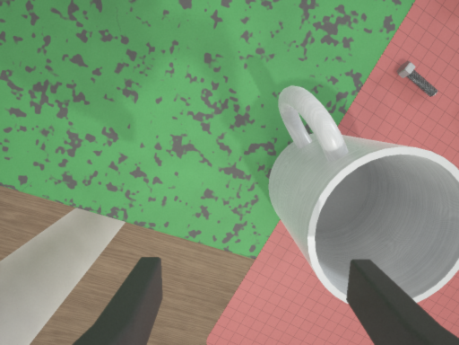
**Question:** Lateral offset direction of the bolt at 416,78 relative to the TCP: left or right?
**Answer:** Right.

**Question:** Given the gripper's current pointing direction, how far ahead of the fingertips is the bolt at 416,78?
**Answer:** 11.3 centimetres.

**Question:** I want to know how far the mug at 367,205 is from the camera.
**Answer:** 20.5 centimetres.

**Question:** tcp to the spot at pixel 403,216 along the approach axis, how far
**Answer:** 7.2 centimetres.

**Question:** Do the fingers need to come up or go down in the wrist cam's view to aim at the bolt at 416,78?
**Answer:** Up.

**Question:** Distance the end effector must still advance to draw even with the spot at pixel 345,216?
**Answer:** 11.3 centimetres.

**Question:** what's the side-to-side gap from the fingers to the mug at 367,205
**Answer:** 8.9 centimetres to the right.

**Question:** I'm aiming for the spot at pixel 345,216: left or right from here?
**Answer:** Right.

